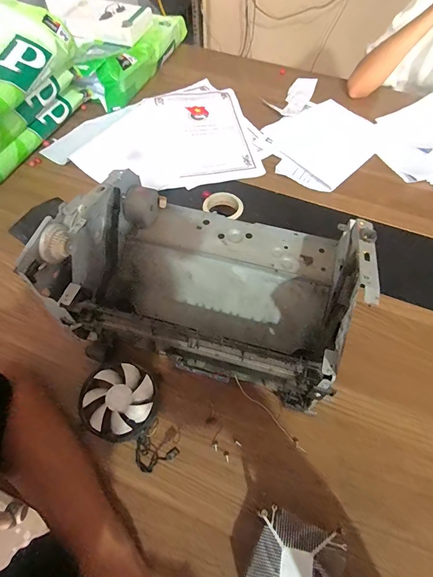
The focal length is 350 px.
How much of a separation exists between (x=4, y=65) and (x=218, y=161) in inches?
14.69

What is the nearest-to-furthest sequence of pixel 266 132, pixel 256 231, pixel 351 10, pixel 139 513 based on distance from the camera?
pixel 139 513 → pixel 256 231 → pixel 266 132 → pixel 351 10

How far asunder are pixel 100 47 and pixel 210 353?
0.747 m

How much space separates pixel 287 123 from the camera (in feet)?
2.383

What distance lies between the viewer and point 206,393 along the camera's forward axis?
445mm

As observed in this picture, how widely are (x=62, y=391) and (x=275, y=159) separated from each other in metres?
0.540

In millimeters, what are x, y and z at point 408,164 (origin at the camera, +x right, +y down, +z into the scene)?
(364, -235, 659)

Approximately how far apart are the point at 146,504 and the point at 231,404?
144 millimetres

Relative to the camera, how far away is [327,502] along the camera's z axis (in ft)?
1.238

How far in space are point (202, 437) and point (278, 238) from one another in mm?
273

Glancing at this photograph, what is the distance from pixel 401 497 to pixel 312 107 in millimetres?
727

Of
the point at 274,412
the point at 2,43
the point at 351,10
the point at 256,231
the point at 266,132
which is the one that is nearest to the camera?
the point at 274,412

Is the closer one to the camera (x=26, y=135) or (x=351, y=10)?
(x=26, y=135)

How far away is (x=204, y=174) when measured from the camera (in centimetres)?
64.8

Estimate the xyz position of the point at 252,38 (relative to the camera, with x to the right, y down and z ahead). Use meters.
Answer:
(0.159, -1.109, 1.543)

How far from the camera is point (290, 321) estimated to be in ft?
1.445

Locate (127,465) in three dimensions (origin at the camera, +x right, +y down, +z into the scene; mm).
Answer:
(-102, 203, 398)

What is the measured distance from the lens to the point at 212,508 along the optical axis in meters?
0.381

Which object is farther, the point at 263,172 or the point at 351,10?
the point at 351,10

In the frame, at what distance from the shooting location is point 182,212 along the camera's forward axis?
484 millimetres

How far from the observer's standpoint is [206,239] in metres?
0.469

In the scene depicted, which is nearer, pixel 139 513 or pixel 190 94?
pixel 139 513

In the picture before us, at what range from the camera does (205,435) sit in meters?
0.421
